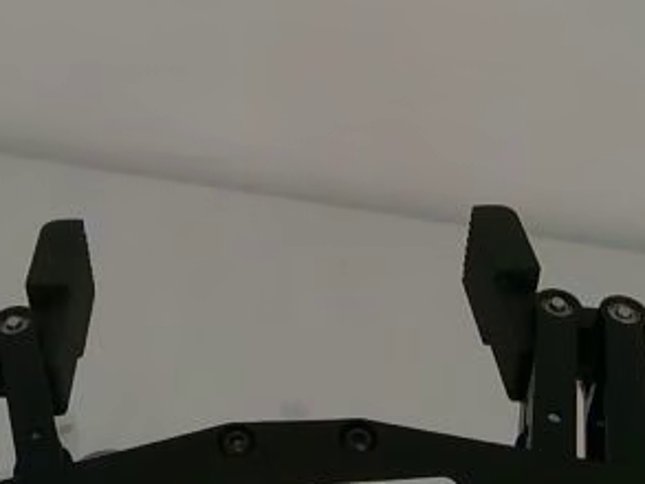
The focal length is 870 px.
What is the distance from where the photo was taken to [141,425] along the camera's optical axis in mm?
309

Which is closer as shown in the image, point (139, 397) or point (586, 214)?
point (139, 397)

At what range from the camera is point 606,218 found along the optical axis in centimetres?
43.1

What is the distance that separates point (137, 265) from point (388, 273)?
0.359 feet

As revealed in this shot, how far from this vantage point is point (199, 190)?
0.417 metres

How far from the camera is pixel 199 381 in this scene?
32.7cm

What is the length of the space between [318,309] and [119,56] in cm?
15.3

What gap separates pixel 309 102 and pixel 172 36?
71mm

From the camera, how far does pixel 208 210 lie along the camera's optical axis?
40.7 cm

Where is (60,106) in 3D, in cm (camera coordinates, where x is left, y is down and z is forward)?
(13.2, -6.8, 42.1)

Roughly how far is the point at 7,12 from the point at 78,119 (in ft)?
0.209

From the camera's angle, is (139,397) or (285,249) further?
(285,249)

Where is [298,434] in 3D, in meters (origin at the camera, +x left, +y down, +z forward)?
(0.004, 0.026, 0.122)

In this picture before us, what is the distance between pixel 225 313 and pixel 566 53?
0.609 ft

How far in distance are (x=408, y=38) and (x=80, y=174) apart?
17.1cm

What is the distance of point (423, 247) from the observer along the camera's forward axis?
1.325 ft

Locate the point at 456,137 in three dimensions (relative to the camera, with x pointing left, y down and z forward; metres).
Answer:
(-0.062, -0.050, 0.411)

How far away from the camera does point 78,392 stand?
0.317 meters

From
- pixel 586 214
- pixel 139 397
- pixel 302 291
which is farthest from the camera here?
pixel 586 214

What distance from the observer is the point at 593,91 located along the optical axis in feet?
1.284

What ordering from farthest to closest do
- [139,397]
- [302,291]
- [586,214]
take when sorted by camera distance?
[586,214]
[302,291]
[139,397]

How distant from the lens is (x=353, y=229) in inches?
16.05
